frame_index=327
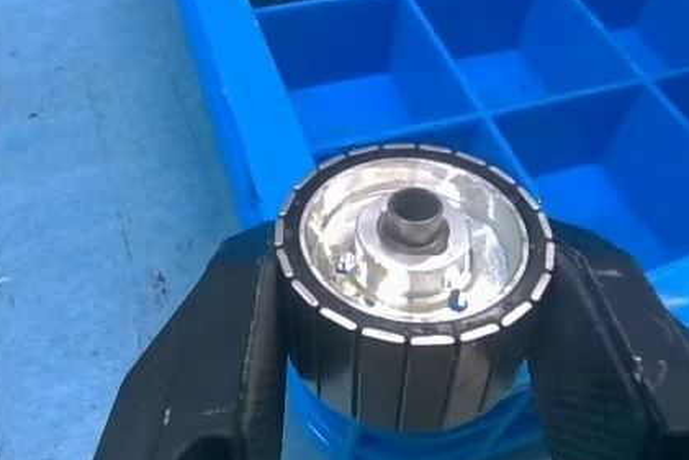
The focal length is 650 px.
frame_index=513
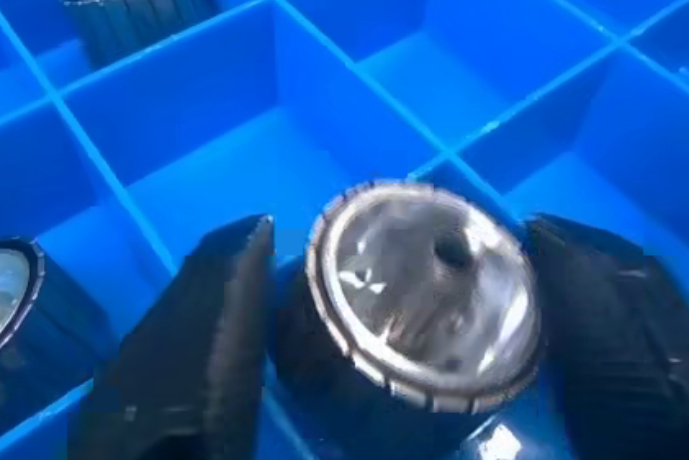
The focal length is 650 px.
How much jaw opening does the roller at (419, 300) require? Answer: 4.2 centimeters
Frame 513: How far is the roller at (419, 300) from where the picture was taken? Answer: 9.1 centimeters
